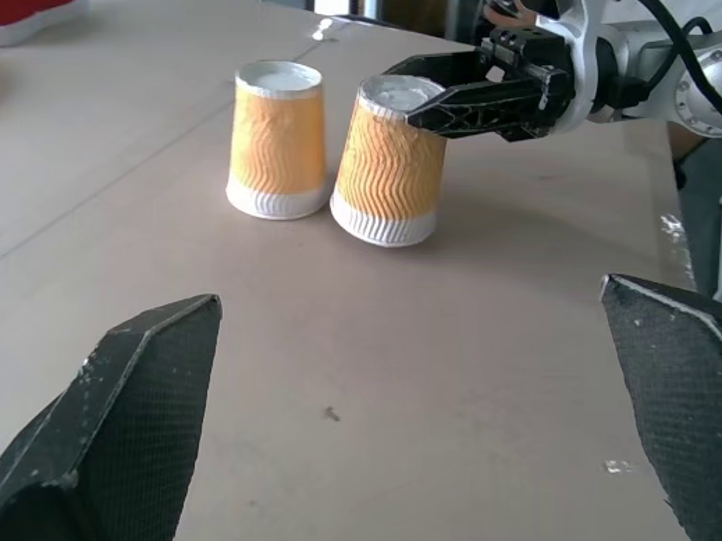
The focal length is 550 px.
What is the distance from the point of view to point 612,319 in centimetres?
9.9

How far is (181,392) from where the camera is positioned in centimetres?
8.1

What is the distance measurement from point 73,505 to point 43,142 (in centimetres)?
43.1

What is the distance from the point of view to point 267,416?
251 millimetres

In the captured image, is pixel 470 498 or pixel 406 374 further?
pixel 406 374

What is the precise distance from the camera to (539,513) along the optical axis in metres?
0.224

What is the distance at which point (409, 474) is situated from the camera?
0.769 ft

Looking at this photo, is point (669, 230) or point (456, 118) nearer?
point (456, 118)

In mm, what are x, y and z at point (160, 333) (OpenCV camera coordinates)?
(-28, 9, 76)

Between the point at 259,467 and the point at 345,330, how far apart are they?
0.091 metres

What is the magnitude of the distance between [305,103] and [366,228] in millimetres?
85

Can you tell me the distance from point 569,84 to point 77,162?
13.25 inches

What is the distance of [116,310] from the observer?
0.953 ft

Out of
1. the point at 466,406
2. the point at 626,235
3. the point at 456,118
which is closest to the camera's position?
the point at 466,406

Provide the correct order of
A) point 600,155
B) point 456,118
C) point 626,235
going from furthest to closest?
1. point 600,155
2. point 626,235
3. point 456,118

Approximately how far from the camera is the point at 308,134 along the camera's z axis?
1.137 feet

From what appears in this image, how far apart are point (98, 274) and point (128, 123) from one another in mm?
187

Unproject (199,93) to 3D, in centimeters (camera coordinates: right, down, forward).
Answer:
(-14.6, -16.0, 49.8)

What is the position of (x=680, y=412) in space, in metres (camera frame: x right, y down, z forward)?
(0.045, 0.020, 0.077)

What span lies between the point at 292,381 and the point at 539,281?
0.555 ft

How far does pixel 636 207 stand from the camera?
42.2cm

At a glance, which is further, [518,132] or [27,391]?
[518,132]

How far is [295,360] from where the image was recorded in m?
0.278
